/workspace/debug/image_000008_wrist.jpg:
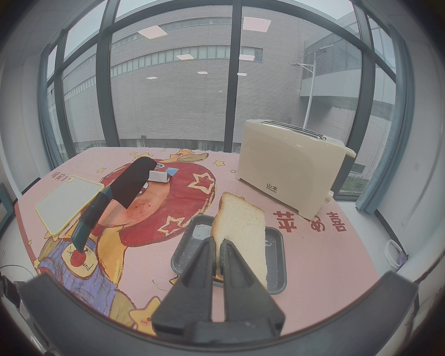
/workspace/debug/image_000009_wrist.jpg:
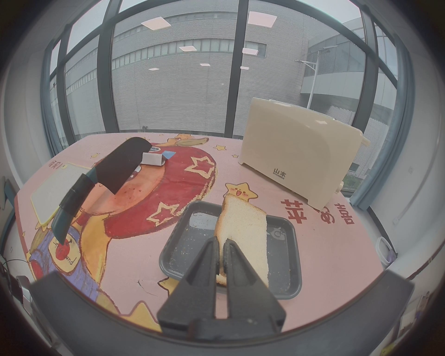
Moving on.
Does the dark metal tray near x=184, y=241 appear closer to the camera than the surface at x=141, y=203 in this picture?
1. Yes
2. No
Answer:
1.
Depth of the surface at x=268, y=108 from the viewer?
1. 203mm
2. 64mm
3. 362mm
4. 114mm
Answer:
1.
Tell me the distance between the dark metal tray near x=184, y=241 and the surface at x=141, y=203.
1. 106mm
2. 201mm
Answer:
1.
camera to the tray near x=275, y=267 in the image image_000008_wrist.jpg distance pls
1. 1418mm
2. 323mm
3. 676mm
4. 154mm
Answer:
4.
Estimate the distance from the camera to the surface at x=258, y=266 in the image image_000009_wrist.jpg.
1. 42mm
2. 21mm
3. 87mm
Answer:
3.
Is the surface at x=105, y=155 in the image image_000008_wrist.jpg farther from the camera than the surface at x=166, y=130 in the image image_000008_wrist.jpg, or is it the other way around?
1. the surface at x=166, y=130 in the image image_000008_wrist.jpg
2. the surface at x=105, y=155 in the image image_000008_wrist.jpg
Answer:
1.
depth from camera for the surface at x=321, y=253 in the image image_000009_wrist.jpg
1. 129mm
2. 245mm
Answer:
1.
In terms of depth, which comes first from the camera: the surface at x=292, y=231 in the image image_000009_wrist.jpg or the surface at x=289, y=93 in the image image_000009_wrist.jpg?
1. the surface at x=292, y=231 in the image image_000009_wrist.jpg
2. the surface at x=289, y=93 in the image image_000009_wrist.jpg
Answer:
1.
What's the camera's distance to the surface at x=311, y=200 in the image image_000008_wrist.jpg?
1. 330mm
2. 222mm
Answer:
2.
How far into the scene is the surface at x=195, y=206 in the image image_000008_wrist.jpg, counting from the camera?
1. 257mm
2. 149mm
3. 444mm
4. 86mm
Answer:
1.
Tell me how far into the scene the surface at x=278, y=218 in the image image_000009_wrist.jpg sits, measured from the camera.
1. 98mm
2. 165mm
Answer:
2.
